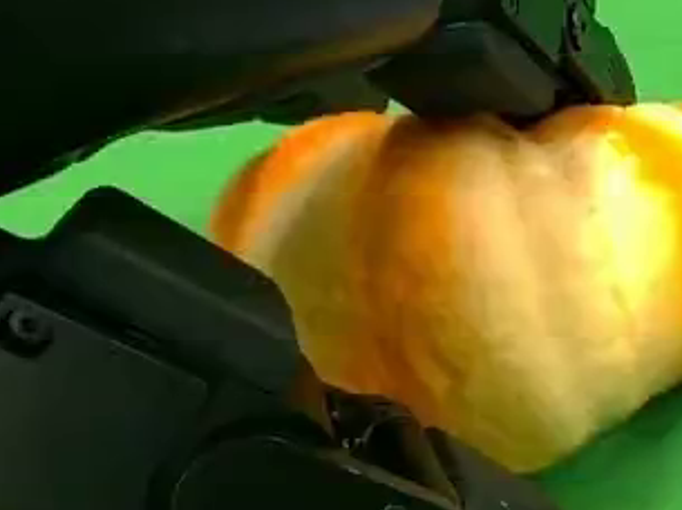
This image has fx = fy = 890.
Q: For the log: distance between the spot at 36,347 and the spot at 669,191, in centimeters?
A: 9.4 centimeters.
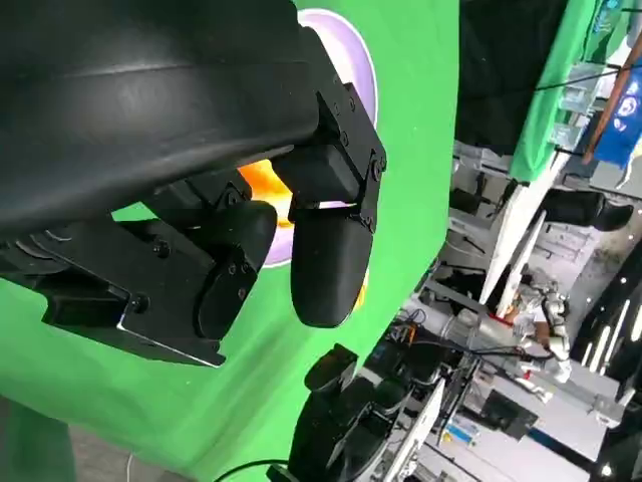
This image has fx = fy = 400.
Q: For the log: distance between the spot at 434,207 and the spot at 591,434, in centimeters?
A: 273.4 centimeters.
